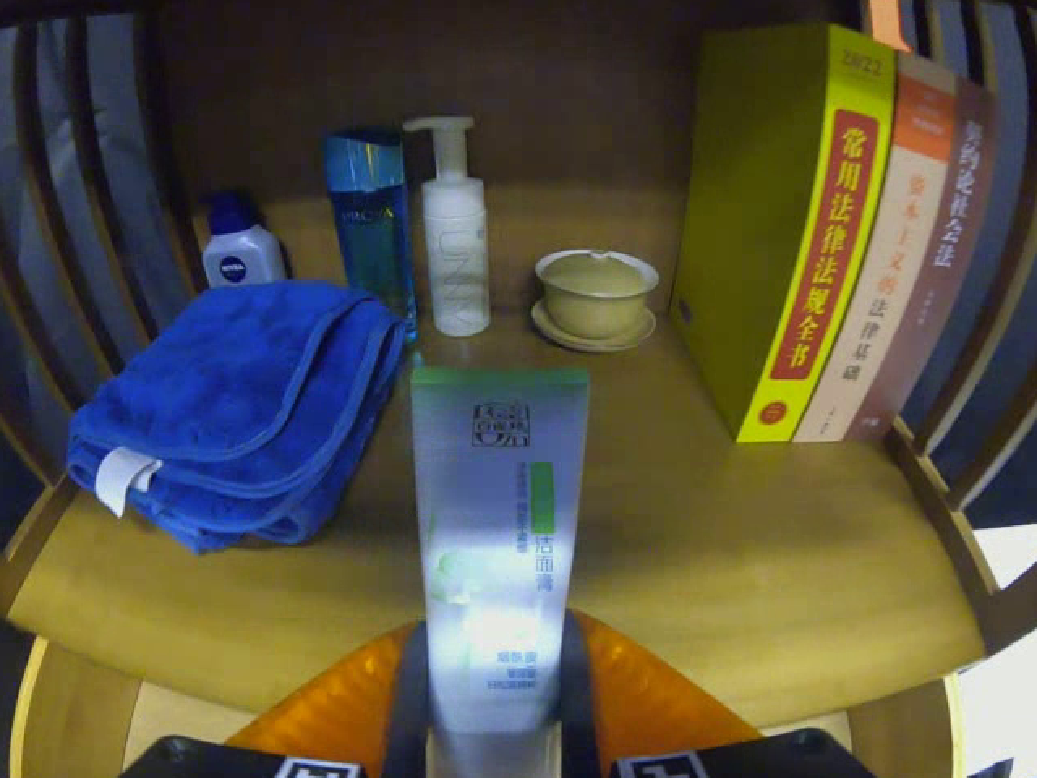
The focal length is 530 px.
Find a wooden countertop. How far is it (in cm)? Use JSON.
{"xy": [742, 577], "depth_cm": 22.3}
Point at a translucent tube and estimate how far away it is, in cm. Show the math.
Position in the image: (496, 545)
Edge pixels: (423, 587), (568, 592)
Span in the image = √((568 − 423)² + (592 − 587)²) = 145 px
True span ≈ 3.3 cm
Depth = focal length × true span ÷ span in the image = 530 × 3.3 ÷ 145 = 12.1 cm
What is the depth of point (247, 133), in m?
0.32
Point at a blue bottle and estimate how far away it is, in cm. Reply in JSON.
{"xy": [370, 211], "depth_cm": 31.9}
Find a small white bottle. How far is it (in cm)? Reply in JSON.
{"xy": [240, 248], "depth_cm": 36.2}
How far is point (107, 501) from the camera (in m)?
0.22
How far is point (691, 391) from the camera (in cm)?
33.8
